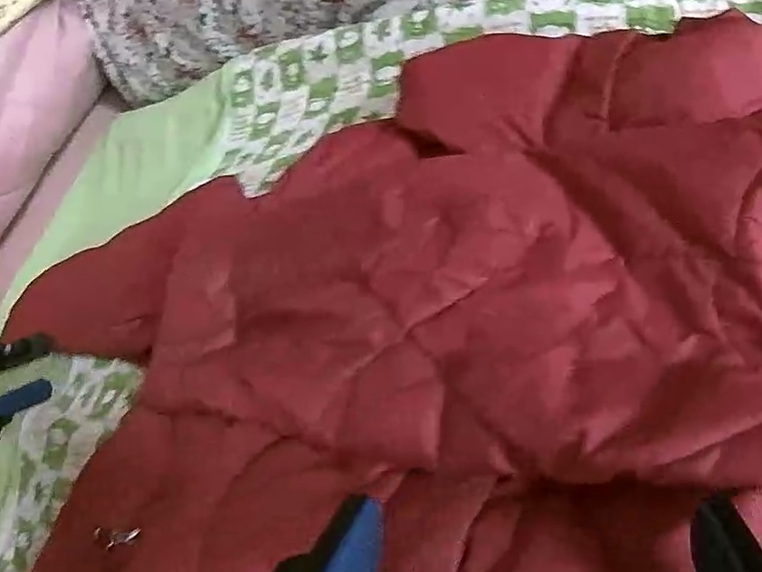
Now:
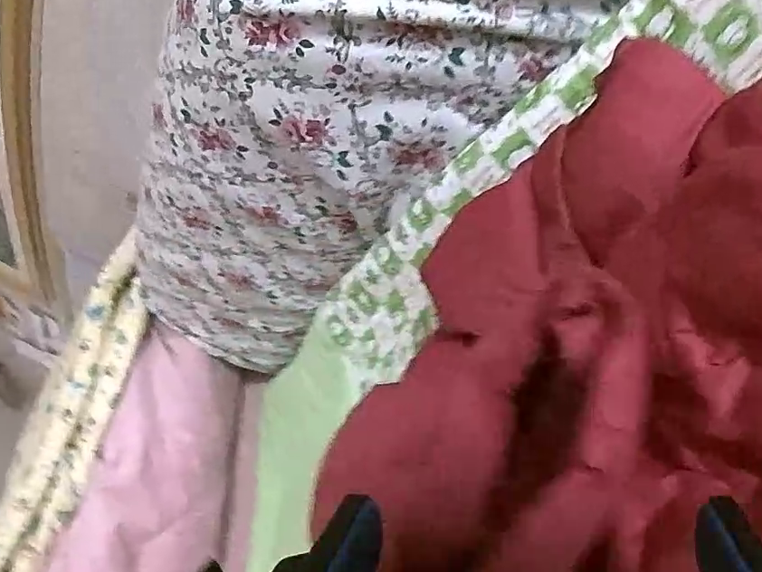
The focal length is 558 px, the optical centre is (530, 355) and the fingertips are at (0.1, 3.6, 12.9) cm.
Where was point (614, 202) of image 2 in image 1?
[670, 108]
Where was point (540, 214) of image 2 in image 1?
[572, 83]
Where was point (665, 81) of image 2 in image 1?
[759, 59]
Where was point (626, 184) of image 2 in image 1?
[689, 102]
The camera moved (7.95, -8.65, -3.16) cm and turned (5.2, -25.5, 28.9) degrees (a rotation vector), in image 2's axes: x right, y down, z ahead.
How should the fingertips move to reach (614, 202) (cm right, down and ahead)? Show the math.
Same point in image 1: (670, 108)
Lens distortion: noticeable, but triangulation still works here
With the camera's turn undone = (670, 108) rotated by (-5.2, 25.5, -28.9) degrees = (802, 20)
Parallax in x = 802 - 614 = 188 px
Pixels from centre = 802 - 530 = 272 px
Depth = (focal length * move right - pixels from centre * move ahead) / parallax = (558 * 7.95 - 272 * (-3.16)) / 188 = (4436.1 - (-859.52)) / 188 = 5295.62 / 188 = 28.2 cm
Right of the camera ≈ 4.4 cm
Down from the camera ≈ -8.0 cm
From the fingertips = (right, down, depth) - fingertips = (4.4, -8.0, 28.2) - (0.1, 3.6, 12.9) = (4.3, -11.6, 15.3) cm
Between the fingers? no
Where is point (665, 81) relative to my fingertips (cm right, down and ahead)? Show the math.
Same point in image 1: (759, 59)
Lens distortion: noticeable, but triangulation still works here
With the camera's turn undone = (759, 59) rotated by (-5.2, 25.5, -28.9) degrees = (873, -100)
Parallax in x = 873 - 665 = 208 px
Pixels from centre = 873 - 530 = 343 px
Depth = (focal length * move right - pixels from centre * move ahead) / parallax = (558 * 7.95 - 343 * (-3.16)) / 208 = (4436.1 - (-1083.88)) / 208 = 5519.98 / 208 = 26.5 cm
Right of the camera ≈ 7.2 cm
Down from the camera ≈ -14.5 cm
From the fingertips = (right, down, depth) - fingertips = (7.2, -14.5, 26.5) - (0.1, 3.6, 12.9) = (7.1, -18.1, 13.6) cm
Between the fingers? no
